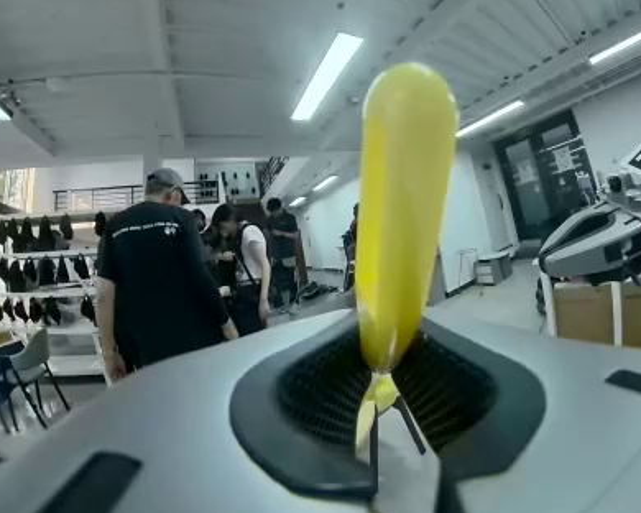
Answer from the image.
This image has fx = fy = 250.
In terms of distance to the camera, which is greater: the spot at (456, 30) or the spot at (539, 175)? Answer in a sentence. Answer: It's the spot at (539, 175).
From this vantage point, how far off is the spot at (569, 122)? Tell me briefly. Answer: 2.69 meters from the camera.
How far off is the spot at (564, 27) from the spot at (456, 30)? Answer in a sentence. Answer: They're about 1.32 meters apart.
Estimate, in the real 3D scene, the distance from the spot at (298, 12) to the spot at (454, 265). Tell me briefly. Answer: About 3.80 meters.
Check the photo: how much farther is the spot at (516, 207) than the spot at (298, 12)? Tell me briefly. Answer: Around 2.96 meters, I think.
What's the as-the-crow-flies distance from the spot at (569, 122) to the spot at (516, 207)? Tell me briefly. Answer: About 2.11 meters, straight-line.
How far away does the spot at (564, 27) sit from the point where this was shot? Tell me briefly. Answer: Estimated at 1.01 meters.
